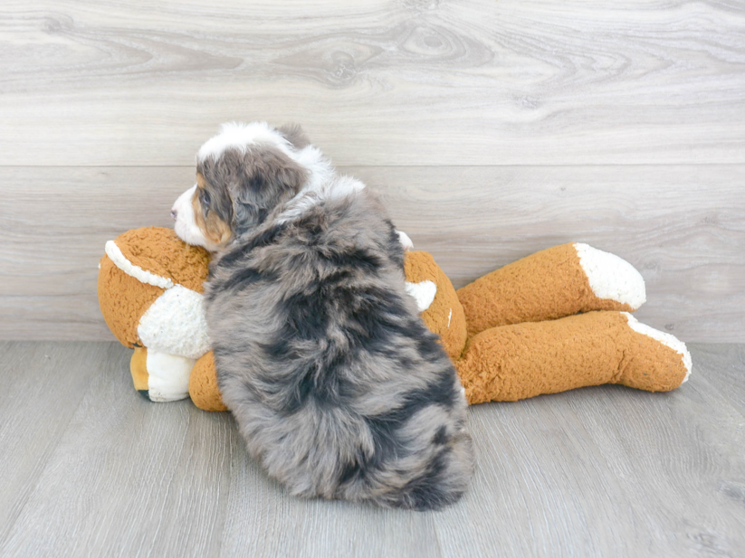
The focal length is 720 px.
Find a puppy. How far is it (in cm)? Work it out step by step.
Position in the image: (322, 326)
Endpoints: (224, 126), (415, 508)
Span in the image = sqrt((415 - 224)**2 + (508 - 126)**2) = 427 px
Physical span ~ 28.3 cm
Distance from the camera = focal length * physical span / span in the image = 720 * 28.3 / 427 = 47.7 cm
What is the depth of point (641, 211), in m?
0.63
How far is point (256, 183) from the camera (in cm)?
49.6
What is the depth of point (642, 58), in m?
0.59
